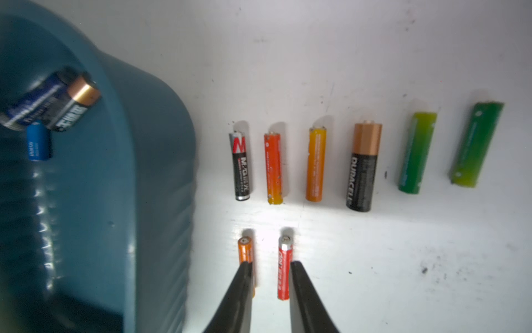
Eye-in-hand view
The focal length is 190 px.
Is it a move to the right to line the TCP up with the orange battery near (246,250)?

No

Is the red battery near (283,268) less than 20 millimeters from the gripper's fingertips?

No

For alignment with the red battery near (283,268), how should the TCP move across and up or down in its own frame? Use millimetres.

Right: 12 millimeters, then down: 28 millimeters

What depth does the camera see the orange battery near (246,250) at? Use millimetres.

130 millimeters

